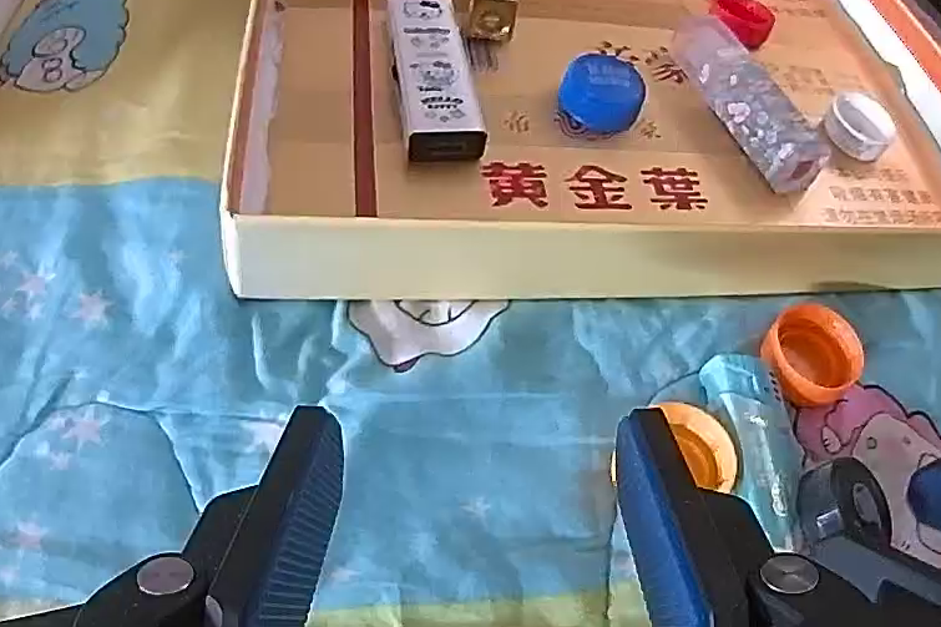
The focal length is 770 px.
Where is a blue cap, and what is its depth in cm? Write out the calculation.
Location: (598, 96)
Edges: (563, 75), (639, 113)
Apparent size = √((639 − 563)² + (113 − 75)²) = 85 px
Physical size ≈ 3.0 cm
Depth = focal length × physical size ÷ apparent size = 770 × 3.0 ÷ 85 = 27.2 cm
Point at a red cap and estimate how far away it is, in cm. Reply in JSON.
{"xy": [750, 28], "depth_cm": 31.3}
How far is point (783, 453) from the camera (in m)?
0.182
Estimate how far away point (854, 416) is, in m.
0.204
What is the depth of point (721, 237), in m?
0.203
